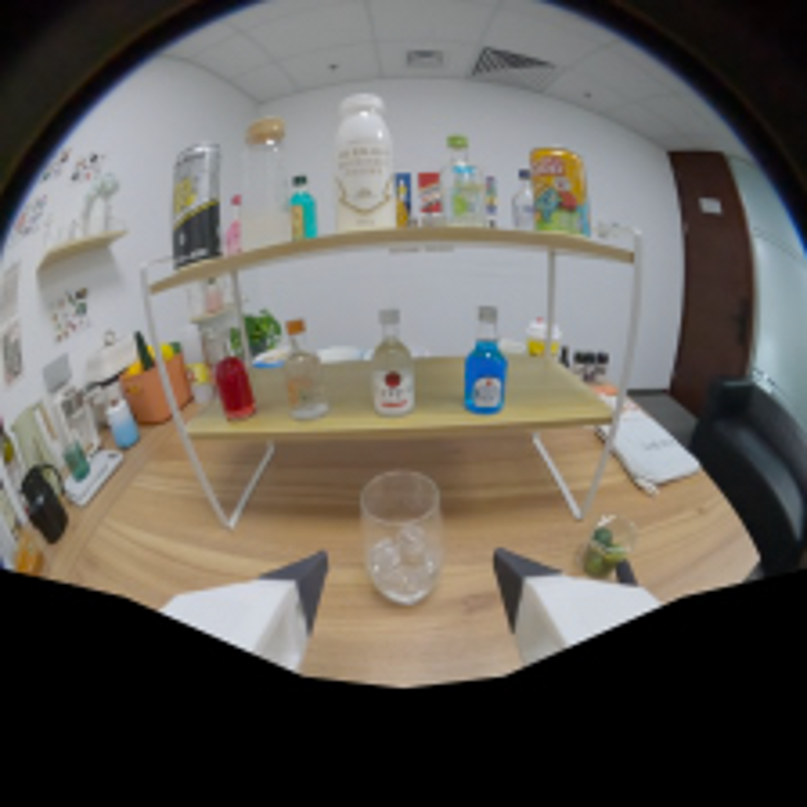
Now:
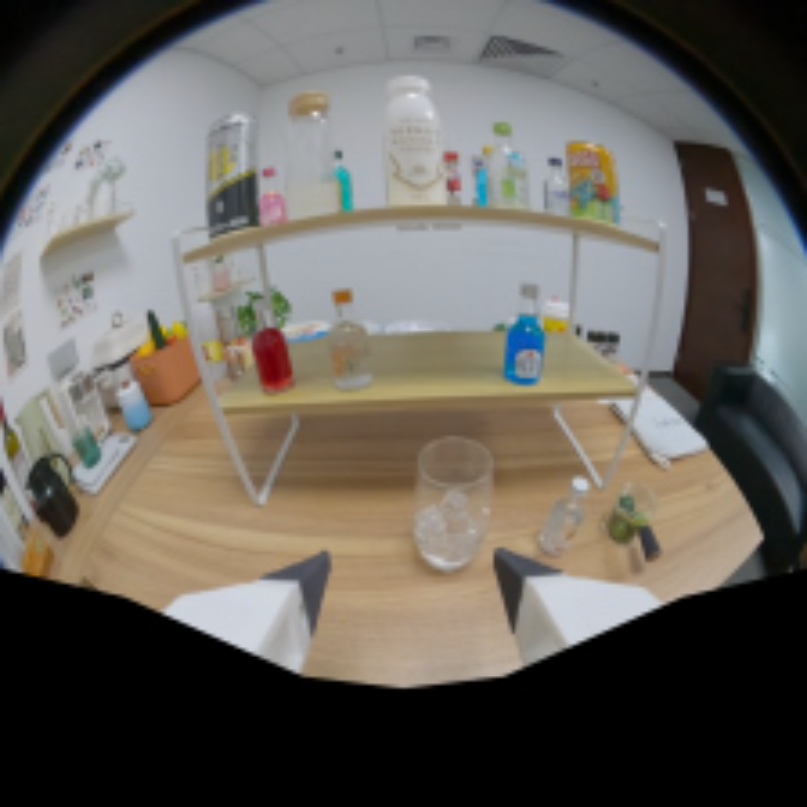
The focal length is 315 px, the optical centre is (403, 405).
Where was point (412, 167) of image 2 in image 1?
[357, 191]
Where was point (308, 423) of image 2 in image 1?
[281, 448]
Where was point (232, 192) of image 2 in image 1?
[194, 224]
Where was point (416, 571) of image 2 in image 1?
[373, 602]
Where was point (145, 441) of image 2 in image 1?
[132, 459]
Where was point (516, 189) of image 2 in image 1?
[472, 205]
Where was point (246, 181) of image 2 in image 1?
[208, 212]
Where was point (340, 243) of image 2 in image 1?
[333, 265]
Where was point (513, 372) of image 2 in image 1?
[472, 401]
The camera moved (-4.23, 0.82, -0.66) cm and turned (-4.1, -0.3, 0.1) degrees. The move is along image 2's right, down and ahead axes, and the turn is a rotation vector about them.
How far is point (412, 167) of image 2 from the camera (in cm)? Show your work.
In image 1: (357, 191)
Lens distortion: too large to triangulate
Depth by eye ≈ 20.0 cm
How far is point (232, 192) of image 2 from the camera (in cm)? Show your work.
In image 1: (194, 224)
Lens distortion: too large to triangulate
Depth by eye ≈ 20.2 cm
